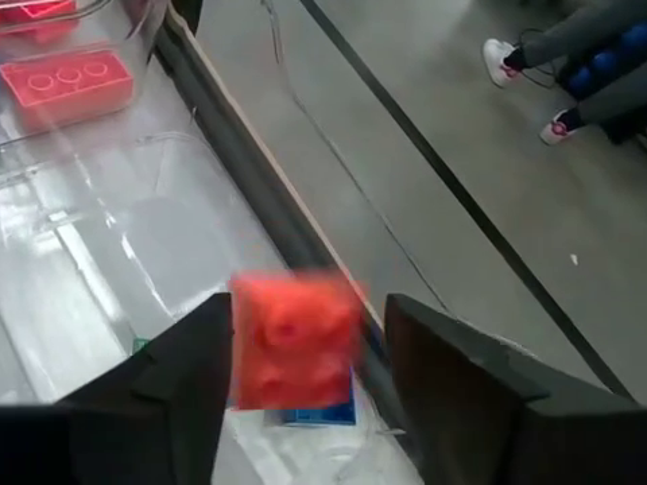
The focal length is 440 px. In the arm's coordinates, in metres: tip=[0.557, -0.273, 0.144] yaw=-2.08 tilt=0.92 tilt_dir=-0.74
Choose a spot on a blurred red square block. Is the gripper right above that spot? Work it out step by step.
Blurred red square block: pixel (297, 338)
Where the gripper would land: (207, 410)
Offset right in the picture ≈ -0.006 m (as if seen from straight overhead; perspective puts the point's pixel right of the landing spot)
Offset up in the picture ≈ -0.009 m (as if seen from straight overhead; perspective puts the point's pixel above the landing spot)
Picture right, in the arm's axes = (cos(yaw), sin(yaw)) = (cos(-2.08), sin(-2.08)) = (-0.487, -0.873)
Picture up, in the arm's axes = (-sin(yaw), cos(yaw)) = (0.873, -0.487)
Move = offset right × picture right + offset up × picture up = -0.006 × (-0.487, -0.873) + (-0.009) × (0.873, -0.487) = (-0.005, 0.010) m
New position = tip + move = (0.557, -0.273) + (-0.005, 0.010) = (0.552, -0.263) m
Length of the move = √((-0.005)² + 0.010²) = 0.011 m
Lined up (within 0.02 m)? 0.011 < 0.02, so yes
